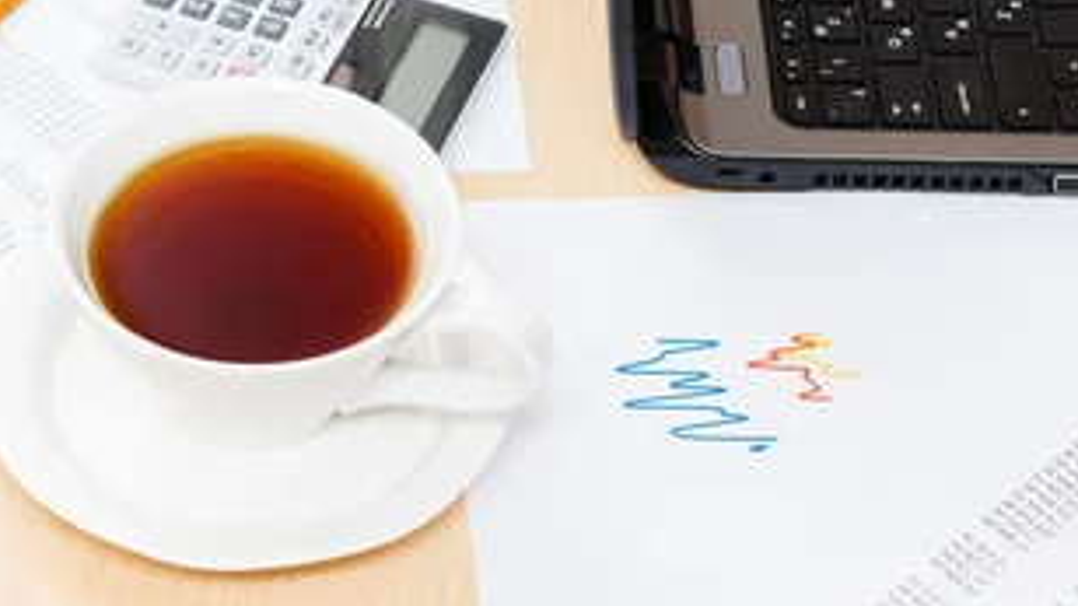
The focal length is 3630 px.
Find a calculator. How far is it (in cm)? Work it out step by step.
Position in the image: (299, 33)
Endpoints: (127, 8), (491, 61)
Size in pixels = √((491 − 127)² + (61 − 8)²) = 368 px
True size ≈ 11.5 cm
Depth = focal length × true size ÷ size in pixels = 3630 × 11.5 ÷ 368 = 113.4 cm
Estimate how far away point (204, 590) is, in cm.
99.1
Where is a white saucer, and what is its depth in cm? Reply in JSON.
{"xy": [194, 478], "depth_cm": 100.2}
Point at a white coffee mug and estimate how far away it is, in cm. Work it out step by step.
Position in the image: (358, 376)
Endpoints: (64, 183), (537, 373)
Size in pixels = √((537 − 64)² + (373 − 183)²) = 510 px
True size ≈ 14.0 cm
Depth = focal length × true size ÷ size in pixels = 3630 × 14.0 ÷ 510 = 99.6 cm
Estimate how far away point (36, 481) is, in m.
1.001
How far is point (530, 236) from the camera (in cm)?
108.6
